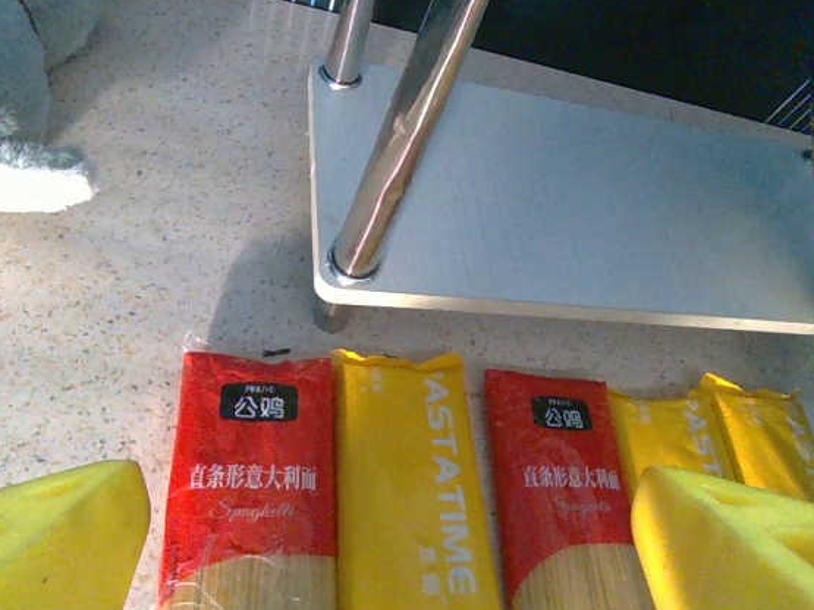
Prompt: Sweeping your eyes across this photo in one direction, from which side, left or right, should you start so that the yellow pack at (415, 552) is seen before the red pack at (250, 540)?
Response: right

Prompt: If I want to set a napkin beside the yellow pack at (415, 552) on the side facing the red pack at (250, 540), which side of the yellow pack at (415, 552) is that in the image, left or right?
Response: left

